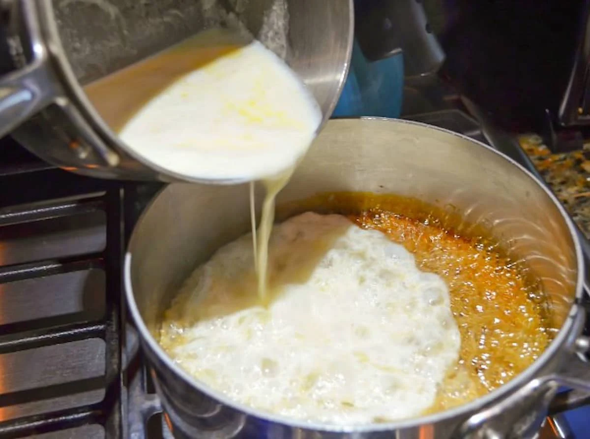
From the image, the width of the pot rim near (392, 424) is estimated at 8 inches.
